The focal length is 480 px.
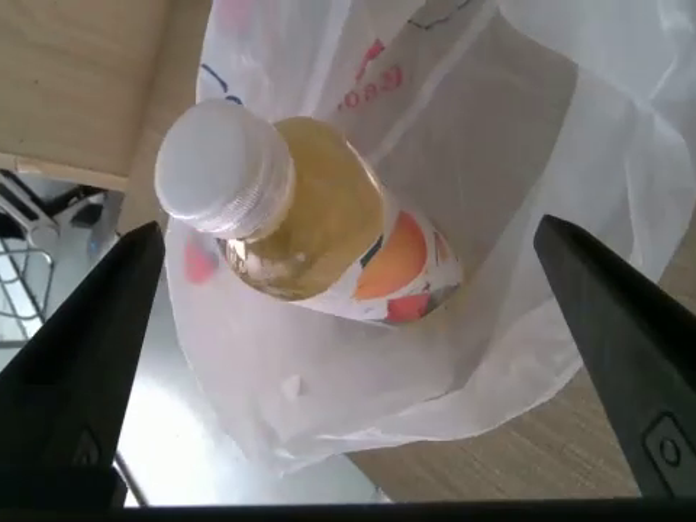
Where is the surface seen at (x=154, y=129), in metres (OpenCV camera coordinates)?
(-0.210, -0.143, 0.499)

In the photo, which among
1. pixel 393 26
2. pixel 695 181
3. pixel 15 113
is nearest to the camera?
pixel 695 181

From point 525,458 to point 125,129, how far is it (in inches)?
20.32

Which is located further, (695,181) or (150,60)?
(150,60)

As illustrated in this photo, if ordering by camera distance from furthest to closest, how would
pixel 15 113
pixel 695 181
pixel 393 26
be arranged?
pixel 15 113 → pixel 393 26 → pixel 695 181

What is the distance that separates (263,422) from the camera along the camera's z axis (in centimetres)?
25.4

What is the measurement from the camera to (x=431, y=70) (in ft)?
0.891

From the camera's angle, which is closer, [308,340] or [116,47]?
[308,340]

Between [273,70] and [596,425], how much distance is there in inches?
8.45

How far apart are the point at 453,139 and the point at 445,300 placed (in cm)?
8.6

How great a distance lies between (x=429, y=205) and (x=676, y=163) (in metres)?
0.109

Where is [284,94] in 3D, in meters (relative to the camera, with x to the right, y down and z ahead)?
(-0.031, -0.082, 0.230)

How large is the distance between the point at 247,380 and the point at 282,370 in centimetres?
2.0

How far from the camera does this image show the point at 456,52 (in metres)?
0.262

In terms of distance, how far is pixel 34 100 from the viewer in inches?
18.01

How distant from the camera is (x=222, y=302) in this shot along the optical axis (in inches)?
10.61

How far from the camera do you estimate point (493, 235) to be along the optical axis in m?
0.235

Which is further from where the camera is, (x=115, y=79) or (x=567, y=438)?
(x=115, y=79)

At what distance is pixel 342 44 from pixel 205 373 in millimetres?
190

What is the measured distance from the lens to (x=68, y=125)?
489mm

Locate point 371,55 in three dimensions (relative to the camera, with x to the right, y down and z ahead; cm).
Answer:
(1.3, -11.5, 26.6)

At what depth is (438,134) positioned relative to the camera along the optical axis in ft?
0.869

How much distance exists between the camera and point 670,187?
202mm
